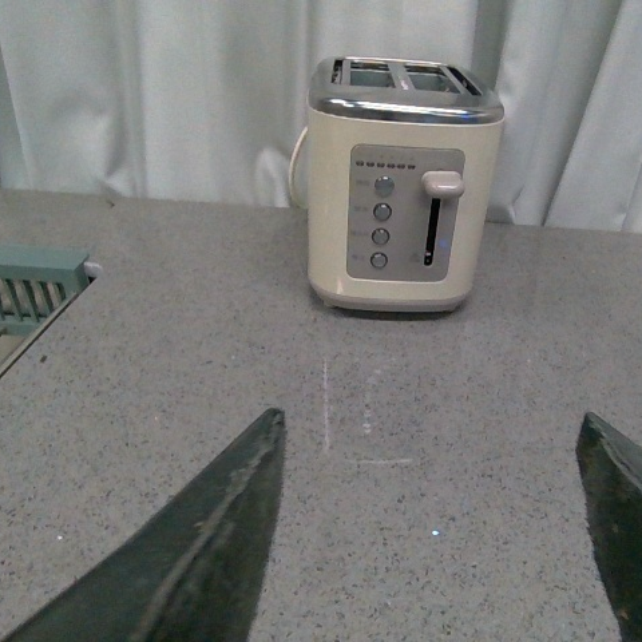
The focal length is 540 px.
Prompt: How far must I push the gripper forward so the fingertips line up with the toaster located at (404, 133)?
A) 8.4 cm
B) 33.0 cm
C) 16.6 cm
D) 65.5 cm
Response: B

